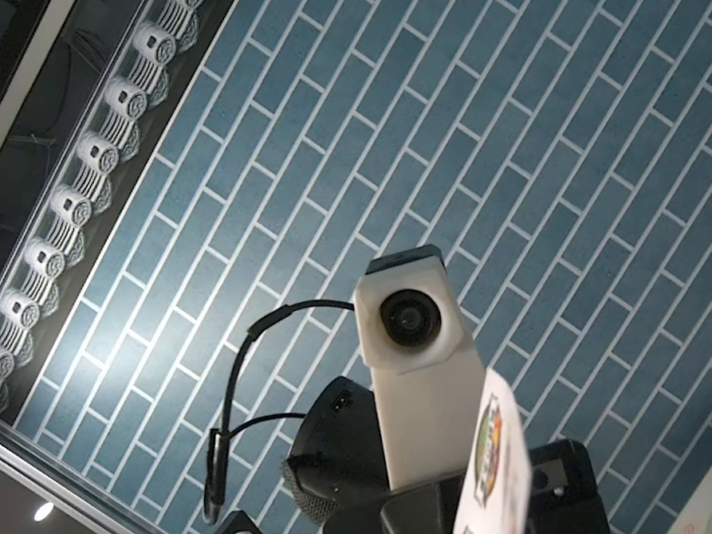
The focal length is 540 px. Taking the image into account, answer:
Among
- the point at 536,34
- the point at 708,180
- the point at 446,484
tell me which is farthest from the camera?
the point at 536,34

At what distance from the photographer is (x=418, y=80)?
73.0 centimetres

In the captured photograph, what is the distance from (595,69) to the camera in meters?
0.66

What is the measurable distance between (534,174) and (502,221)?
0.07 m

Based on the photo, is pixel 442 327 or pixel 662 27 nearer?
pixel 442 327

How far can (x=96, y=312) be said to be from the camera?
34.04 inches

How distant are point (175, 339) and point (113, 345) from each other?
0.296 feet

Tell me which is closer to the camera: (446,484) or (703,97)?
(446,484)

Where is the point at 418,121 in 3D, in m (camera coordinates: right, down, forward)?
(0.091, -0.181, 0.731)

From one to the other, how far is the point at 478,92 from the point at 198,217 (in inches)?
16.42

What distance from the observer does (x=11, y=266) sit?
884 mm

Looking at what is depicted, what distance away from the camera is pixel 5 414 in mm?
904

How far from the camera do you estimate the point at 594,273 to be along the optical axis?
66.5 centimetres

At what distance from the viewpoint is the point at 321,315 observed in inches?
30.59

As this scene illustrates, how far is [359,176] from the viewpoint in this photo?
75.6 cm

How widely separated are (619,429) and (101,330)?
2.412ft

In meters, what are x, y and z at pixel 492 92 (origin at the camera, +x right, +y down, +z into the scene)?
(0.185, -0.217, 0.702)

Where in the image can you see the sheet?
[497, 452]
